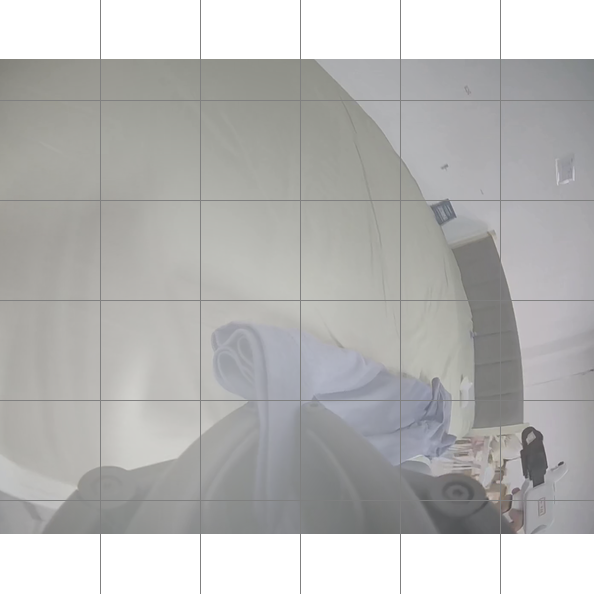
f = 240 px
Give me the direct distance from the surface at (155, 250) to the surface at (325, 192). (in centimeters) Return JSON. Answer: {"estimate_cm": 26.5}
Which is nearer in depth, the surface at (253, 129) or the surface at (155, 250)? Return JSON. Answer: {"estimate": "surface at (155, 250)"}
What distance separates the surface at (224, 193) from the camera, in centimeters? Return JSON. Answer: {"estimate_cm": 21.1}
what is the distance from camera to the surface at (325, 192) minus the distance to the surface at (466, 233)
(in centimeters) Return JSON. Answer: {"estimate_cm": -101.3}
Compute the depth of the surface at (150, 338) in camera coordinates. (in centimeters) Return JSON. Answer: {"estimate_cm": 14.4}
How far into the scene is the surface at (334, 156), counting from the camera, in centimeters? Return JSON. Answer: {"estimate_cm": 39.9}
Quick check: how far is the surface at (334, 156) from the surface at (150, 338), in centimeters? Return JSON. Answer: {"estimate_cm": 42.3}
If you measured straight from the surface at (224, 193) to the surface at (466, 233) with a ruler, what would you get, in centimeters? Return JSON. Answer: {"estimate_cm": 170.6}
